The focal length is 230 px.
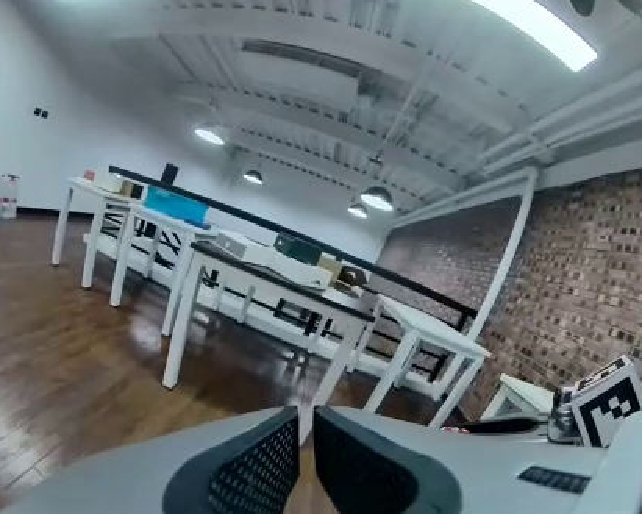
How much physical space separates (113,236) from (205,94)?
9.978 ft

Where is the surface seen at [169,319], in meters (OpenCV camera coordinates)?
(-0.931, 0.368, 1.259)

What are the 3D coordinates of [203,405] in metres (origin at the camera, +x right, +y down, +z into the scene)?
(-0.560, 0.703, 0.922)

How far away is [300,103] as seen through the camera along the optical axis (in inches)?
136.80

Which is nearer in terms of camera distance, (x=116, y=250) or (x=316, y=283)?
(x=316, y=283)

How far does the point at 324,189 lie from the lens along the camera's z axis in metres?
5.126

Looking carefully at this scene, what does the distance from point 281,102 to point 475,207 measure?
11.071 ft

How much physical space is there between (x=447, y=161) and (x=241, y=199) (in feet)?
13.640

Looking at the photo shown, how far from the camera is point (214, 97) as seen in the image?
141.14 inches

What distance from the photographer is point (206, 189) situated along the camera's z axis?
4.994 metres

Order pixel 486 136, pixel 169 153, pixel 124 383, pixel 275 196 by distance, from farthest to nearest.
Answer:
pixel 275 196 → pixel 169 153 → pixel 486 136 → pixel 124 383

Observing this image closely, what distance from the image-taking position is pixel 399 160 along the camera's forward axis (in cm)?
363.2

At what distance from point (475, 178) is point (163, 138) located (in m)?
5.643

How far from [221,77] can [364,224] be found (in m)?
3.872

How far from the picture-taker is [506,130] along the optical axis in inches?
71.18

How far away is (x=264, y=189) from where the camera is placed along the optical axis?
5.279m

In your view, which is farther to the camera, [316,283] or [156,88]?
[156,88]

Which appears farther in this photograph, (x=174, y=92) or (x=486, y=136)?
(x=174, y=92)

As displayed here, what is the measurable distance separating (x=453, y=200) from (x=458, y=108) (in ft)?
5.398

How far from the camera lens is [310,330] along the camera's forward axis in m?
2.096

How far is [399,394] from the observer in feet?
6.130

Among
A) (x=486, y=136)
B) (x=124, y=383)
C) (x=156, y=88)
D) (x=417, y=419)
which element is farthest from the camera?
(x=156, y=88)

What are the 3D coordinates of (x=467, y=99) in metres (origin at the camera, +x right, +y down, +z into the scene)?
(1.294, -1.421, 1.757)
